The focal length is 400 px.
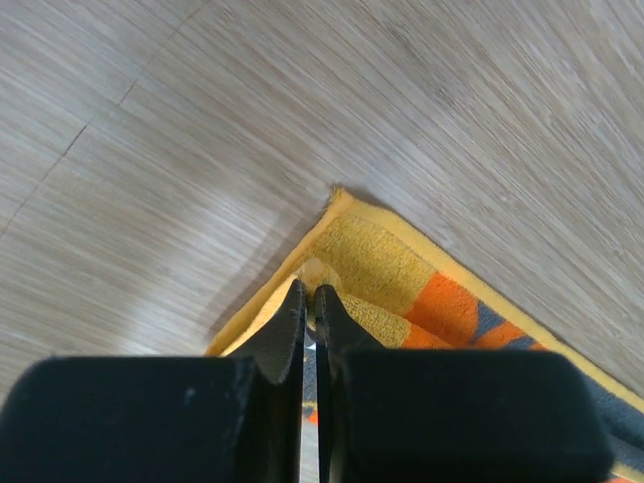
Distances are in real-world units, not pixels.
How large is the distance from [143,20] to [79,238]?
3.67 inches

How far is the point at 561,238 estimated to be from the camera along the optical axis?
0.197m

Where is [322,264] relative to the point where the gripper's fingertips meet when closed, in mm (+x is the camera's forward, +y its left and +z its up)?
(30, -3, 9)

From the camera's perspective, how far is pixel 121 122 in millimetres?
147

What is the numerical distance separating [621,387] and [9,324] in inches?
14.59

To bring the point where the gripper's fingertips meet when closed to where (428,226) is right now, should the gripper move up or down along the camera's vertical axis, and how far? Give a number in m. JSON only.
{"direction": "up", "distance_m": 0.026}

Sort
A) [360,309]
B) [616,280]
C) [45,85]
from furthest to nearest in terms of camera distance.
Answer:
1. [616,280]
2. [360,309]
3. [45,85]

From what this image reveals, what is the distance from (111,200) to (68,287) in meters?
0.052

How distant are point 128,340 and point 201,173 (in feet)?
0.332

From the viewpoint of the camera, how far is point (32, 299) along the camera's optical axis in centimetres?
18.2

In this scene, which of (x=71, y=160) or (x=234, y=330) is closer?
(x=71, y=160)

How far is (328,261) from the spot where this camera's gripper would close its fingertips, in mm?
37

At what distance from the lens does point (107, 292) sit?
185 mm

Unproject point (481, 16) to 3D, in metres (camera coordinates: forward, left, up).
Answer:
(0.142, -0.058, 0.082)

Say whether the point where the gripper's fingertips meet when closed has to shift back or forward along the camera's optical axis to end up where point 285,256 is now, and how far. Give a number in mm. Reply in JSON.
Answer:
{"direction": "forward", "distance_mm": 36}

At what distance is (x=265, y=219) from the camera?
0.174 m

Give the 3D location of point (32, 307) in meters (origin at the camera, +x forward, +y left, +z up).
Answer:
(0.184, 0.137, -0.030)

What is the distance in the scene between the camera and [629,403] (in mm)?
278

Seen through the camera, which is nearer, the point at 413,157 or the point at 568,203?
the point at 413,157

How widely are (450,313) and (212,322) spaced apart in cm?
12.4

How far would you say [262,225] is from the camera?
0.175m

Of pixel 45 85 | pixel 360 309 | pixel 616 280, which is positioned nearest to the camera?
pixel 45 85

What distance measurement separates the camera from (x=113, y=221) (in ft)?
0.547

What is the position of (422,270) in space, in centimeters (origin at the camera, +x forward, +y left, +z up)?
(19.5, -4.9, -1.3)

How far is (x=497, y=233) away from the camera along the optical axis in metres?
0.192

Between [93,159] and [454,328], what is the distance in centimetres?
19.1
